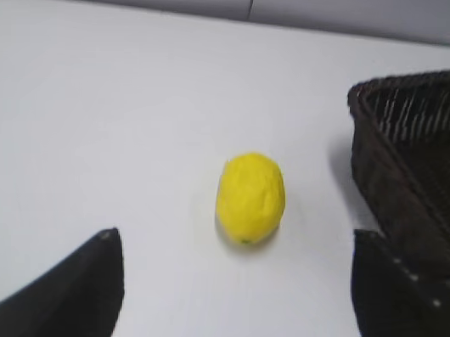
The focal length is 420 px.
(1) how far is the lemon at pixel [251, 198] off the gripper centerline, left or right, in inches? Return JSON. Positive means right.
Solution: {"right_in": 0.5}
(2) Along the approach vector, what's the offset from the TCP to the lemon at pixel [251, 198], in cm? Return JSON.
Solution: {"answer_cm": 17.8}
